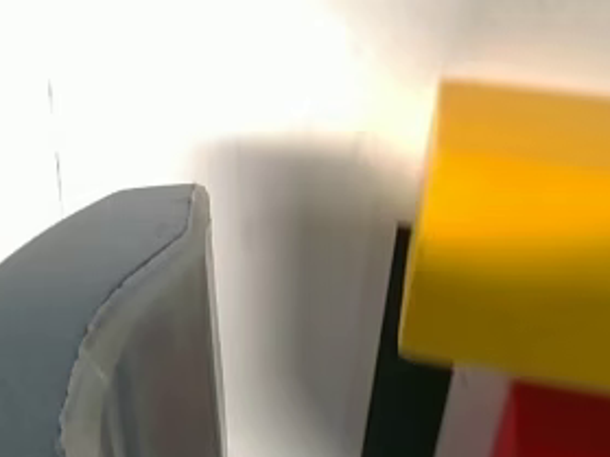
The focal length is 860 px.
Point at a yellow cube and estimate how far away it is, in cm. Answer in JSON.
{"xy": [558, 206], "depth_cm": 13.5}
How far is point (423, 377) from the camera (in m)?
0.205
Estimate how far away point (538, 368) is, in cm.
15.0
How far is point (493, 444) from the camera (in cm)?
20.9
